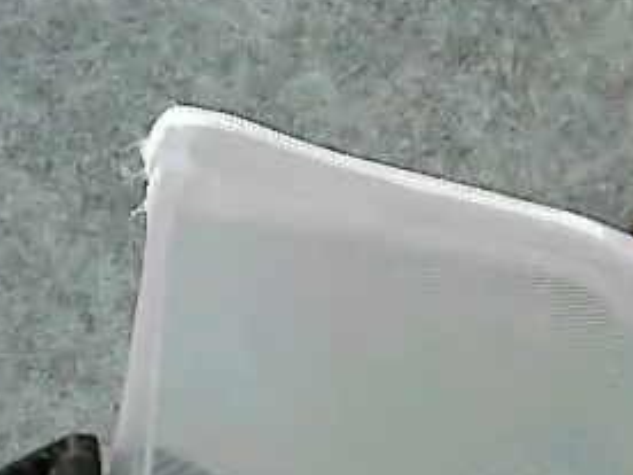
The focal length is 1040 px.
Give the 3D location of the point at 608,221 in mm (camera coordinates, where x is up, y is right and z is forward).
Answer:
(4, 71, 274)

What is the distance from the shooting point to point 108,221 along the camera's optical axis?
0.833ft

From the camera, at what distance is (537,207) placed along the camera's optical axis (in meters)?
0.27

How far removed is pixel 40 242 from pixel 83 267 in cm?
1.2

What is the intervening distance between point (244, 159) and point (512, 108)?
69mm

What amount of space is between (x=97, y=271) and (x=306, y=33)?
77 millimetres

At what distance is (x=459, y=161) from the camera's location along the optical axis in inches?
10.49

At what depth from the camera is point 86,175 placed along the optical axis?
0.25 meters

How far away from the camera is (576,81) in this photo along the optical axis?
27.1 centimetres

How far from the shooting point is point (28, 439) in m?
0.25

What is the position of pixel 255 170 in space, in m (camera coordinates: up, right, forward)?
(0.016, -0.014, 0.246)

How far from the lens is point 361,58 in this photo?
0.26m

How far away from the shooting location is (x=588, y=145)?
0.895 feet

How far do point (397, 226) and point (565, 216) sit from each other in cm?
4.7

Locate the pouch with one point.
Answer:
[413,384]
